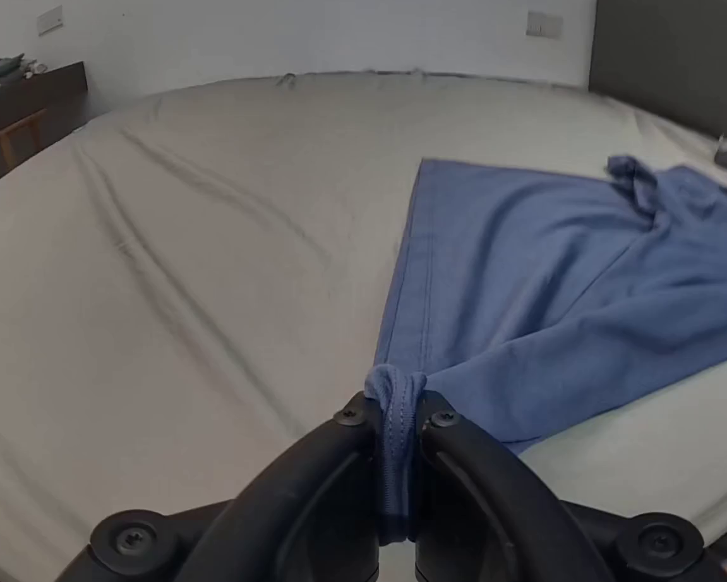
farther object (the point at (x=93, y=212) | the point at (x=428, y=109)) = point at (x=428, y=109)
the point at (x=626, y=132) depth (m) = 0.596
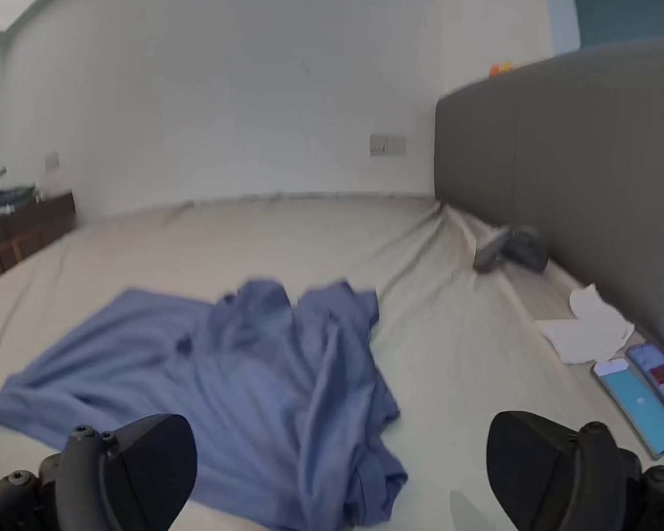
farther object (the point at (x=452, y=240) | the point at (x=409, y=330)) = point at (x=452, y=240)
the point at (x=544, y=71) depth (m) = 0.448
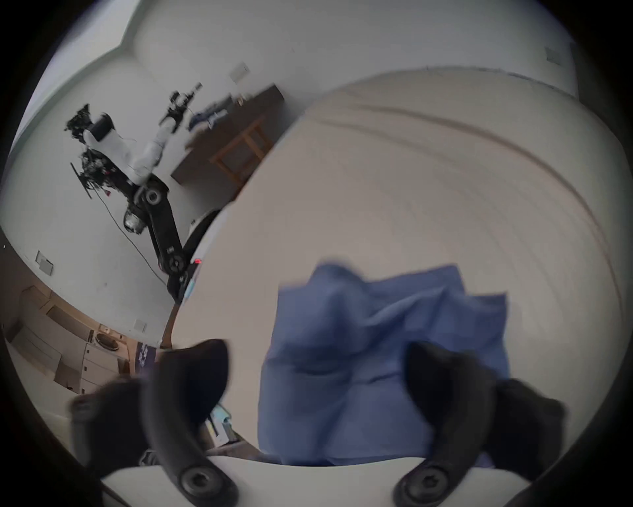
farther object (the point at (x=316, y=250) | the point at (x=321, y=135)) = point at (x=321, y=135)
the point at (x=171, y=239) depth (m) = 0.781
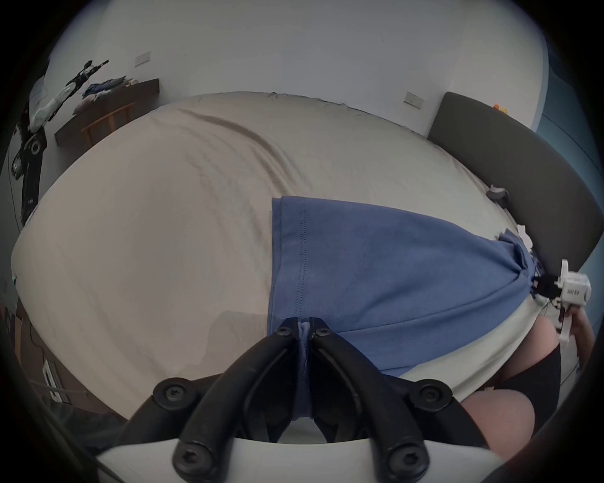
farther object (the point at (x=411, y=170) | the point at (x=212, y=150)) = point at (x=411, y=170)
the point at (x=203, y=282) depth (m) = 0.124
